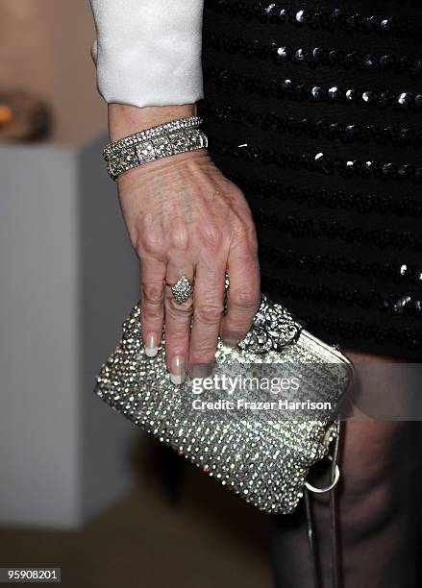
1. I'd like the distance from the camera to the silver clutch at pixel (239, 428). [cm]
98.8 centimetres.
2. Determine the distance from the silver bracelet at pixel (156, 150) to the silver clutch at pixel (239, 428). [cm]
19.5 centimetres.
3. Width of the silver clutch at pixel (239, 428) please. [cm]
15.9 centimetres.
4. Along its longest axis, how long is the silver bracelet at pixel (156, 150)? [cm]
6.2 centimetres.
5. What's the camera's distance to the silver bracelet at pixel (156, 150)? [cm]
92.7 centimetres.
